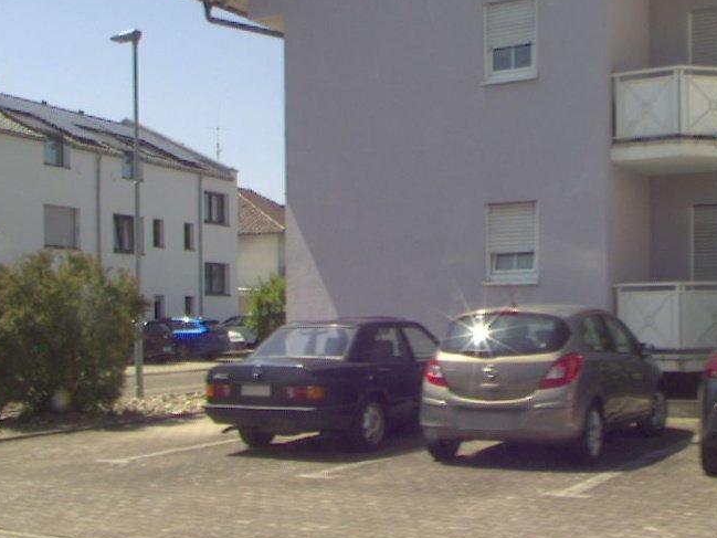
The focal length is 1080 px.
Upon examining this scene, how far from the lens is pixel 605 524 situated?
737 cm

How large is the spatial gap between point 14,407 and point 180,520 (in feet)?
26.1

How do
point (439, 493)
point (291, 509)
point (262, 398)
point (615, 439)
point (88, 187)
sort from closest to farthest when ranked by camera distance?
point (291, 509) → point (439, 493) → point (262, 398) → point (615, 439) → point (88, 187)

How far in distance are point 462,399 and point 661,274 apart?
766 centimetres

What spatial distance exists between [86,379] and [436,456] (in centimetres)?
645

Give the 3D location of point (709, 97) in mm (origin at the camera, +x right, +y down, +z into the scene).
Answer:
(4866, -2265, 14985)

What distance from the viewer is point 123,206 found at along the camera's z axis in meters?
40.7

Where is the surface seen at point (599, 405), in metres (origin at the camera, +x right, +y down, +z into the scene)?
(2.30, 1.26, 10.22)

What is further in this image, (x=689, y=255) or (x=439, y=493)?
(x=689, y=255)

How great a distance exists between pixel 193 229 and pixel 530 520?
38.4m

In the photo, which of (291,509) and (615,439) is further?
(615,439)

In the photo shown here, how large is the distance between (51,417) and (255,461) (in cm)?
524

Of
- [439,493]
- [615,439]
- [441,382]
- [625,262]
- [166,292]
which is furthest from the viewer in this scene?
[166,292]

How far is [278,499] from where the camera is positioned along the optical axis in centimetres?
854

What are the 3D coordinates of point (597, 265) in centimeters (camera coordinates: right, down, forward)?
(335, -4, 1516)

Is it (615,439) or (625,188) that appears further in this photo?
(625,188)

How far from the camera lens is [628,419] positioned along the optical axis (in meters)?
11.1

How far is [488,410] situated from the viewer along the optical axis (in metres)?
9.99

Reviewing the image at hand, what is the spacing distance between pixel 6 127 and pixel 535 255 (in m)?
24.2

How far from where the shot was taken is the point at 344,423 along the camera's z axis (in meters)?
11.0

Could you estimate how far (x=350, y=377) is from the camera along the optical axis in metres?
11.1

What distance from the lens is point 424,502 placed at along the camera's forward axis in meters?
8.32

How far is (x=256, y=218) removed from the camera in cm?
6098
